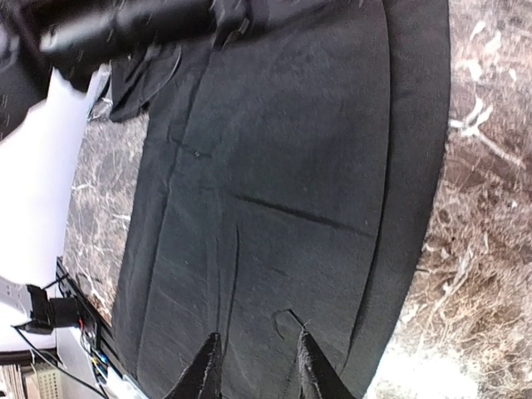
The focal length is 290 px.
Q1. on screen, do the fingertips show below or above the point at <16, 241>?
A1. Below.

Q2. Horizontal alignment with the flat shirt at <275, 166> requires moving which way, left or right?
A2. Right.

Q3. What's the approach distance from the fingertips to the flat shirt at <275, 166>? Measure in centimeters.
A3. About 16.9 centimeters.

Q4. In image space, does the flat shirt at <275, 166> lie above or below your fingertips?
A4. Above.

